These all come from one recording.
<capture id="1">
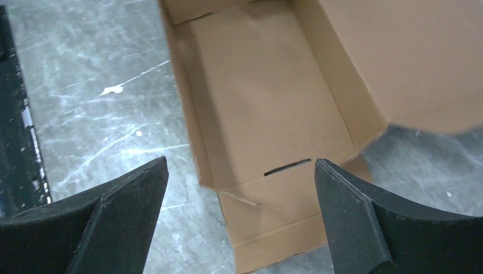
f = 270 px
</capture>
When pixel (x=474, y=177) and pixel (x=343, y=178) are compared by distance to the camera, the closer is pixel (x=343, y=178).
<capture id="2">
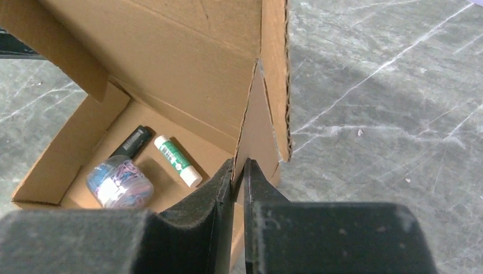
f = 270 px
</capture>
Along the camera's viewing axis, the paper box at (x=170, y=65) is 21.6 cm out.
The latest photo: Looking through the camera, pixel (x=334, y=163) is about 32.5 cm away.
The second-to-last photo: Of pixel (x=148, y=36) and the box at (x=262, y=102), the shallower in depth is the box at (x=262, y=102).
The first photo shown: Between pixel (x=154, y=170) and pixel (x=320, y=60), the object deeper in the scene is pixel (x=320, y=60).
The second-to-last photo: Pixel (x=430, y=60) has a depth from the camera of 29.3 cm.
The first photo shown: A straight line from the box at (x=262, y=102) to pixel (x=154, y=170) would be 23.7 cm long.
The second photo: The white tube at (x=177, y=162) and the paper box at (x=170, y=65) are 16.1 cm apart.
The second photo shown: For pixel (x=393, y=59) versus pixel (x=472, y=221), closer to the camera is pixel (x=472, y=221).
